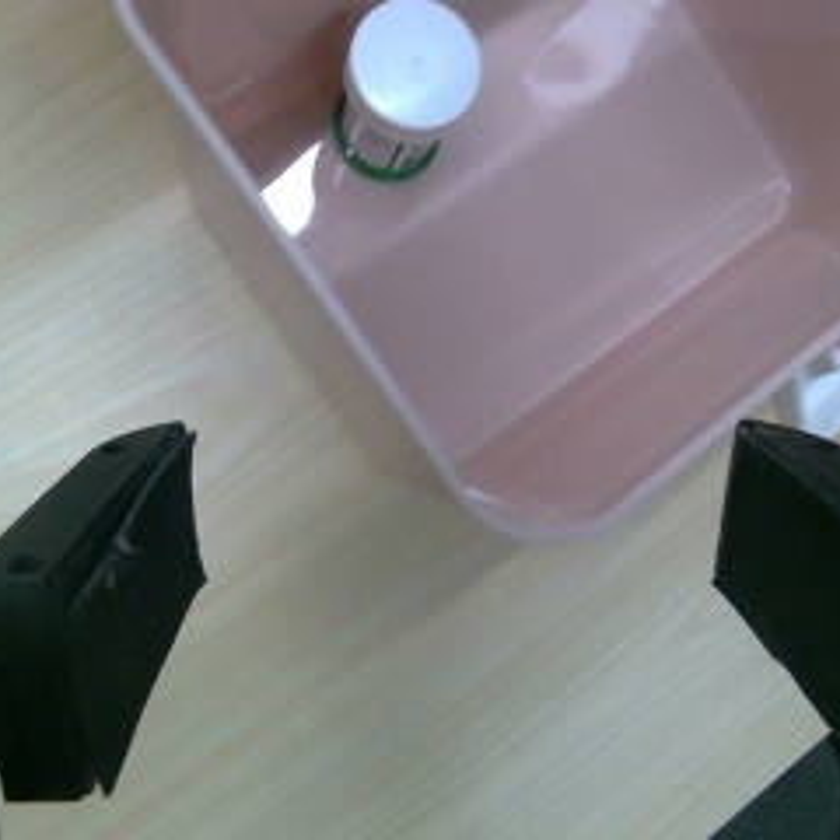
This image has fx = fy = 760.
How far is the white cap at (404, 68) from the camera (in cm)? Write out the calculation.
Real size ≈ 4.0 cm
Edges: (348, 68), (481, 68)
Apparent size = 481 - 348 = 133 px
Distance = focal length · real size / apparent size = 760 · 4.0 / 133 = 22.9 cm
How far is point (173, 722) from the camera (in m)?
0.26
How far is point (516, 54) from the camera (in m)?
0.29
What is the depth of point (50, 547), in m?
0.07
